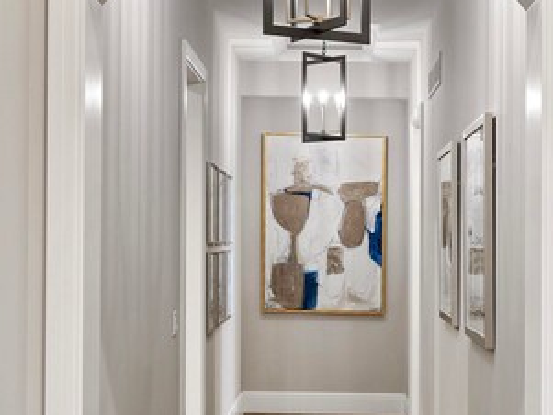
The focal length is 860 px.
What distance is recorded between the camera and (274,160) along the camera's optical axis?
6973 mm

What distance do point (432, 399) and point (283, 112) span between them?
9.35 ft

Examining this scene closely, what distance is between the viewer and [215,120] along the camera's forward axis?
5.39m

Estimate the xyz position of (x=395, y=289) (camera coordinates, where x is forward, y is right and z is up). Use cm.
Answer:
(691, 97, -66)

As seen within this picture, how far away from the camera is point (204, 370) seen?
479 cm

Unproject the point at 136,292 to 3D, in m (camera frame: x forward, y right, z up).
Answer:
(3.16, -0.51, -0.31)

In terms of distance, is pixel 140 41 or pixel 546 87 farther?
pixel 140 41

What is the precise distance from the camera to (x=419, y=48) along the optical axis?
604 centimetres

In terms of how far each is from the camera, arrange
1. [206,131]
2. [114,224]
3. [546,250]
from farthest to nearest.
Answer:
[206,131]
[114,224]
[546,250]

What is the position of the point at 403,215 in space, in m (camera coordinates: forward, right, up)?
(6.91, 1.02, -0.07)

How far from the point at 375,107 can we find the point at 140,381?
4.23 m

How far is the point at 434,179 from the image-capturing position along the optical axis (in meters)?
5.11

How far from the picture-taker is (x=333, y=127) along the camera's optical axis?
5644 mm

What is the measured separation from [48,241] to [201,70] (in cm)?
283

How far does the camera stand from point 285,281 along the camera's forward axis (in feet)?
22.8

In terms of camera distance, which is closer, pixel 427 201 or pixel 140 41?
pixel 140 41

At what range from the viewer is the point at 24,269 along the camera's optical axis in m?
1.95

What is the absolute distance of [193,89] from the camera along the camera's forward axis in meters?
4.81

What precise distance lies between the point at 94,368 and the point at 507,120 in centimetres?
168

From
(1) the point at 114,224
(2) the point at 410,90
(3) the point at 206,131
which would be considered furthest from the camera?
(2) the point at 410,90

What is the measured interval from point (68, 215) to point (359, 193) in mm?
5064

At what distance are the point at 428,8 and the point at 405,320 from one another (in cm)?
263

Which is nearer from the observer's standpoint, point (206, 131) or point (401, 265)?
point (206, 131)
